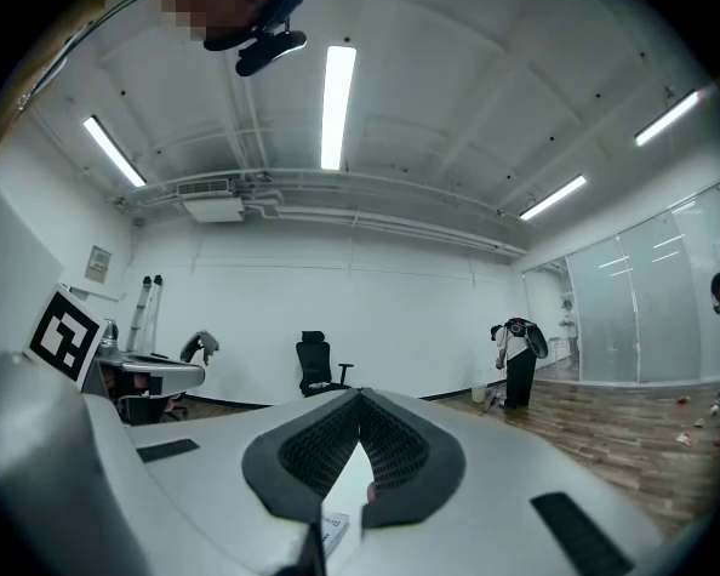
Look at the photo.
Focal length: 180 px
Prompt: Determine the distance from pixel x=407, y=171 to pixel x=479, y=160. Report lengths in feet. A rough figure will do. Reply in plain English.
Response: As the crow flies, pixel x=407, y=171 to pixel x=479, y=160 is 4 feet.

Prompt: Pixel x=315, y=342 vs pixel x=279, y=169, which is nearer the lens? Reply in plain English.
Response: Out of pixel x=315, y=342 and pixel x=279, y=169, closest to the camera is pixel x=279, y=169.

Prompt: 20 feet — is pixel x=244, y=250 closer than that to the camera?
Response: Yes

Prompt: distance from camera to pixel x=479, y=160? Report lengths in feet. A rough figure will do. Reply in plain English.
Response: Pixel x=479, y=160 appears at a camera distance of 8 feet.

